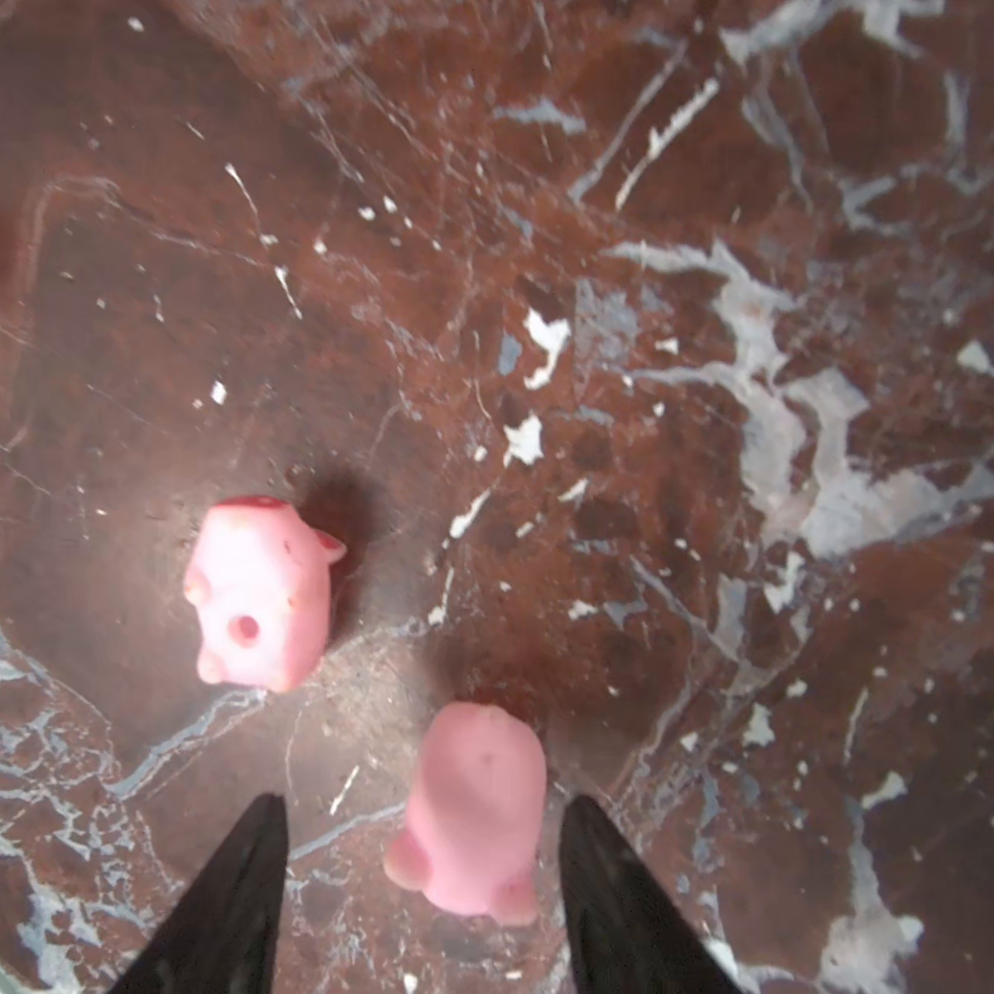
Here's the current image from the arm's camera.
Measured from the fingertips in the gripper frame, the tiny pink pig @ column 461, row 854 lies one centimetre right, three centimetres down and one centimetre forward.
For the TCP to aim directly at the small pink rubbery toy pig @ column 257, row 585, the required in-plane correction is three centimetres left and two centimetres up.
Moving straight along its axis, the tool tip reaches the level of the small pink rubbery toy pig @ column 257, row 585 after four centimetres.
